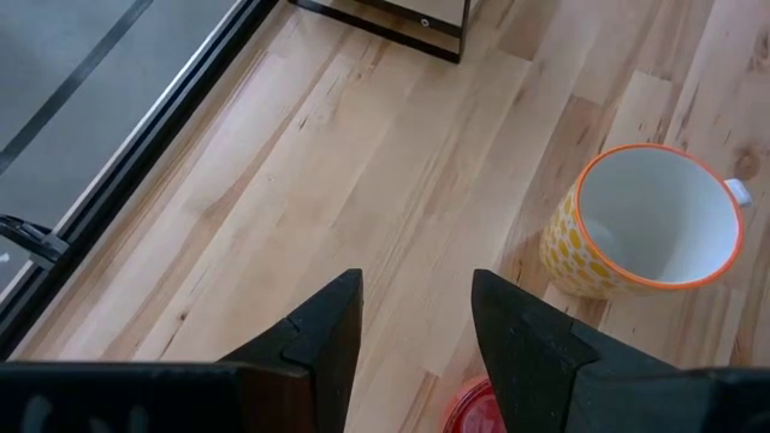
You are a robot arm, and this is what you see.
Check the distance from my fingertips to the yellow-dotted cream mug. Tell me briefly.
It's 239 millimetres.
